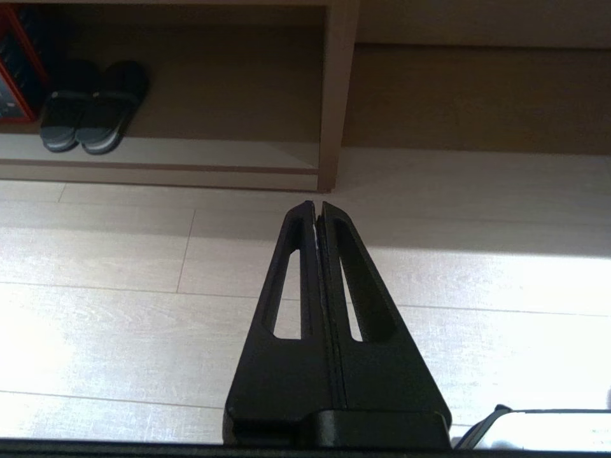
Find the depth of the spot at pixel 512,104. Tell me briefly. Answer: Depth: 41.2 in.
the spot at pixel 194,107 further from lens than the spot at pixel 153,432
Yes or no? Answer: Yes.
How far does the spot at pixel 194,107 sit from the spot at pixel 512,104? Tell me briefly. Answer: Somewhere around 30.3 in.
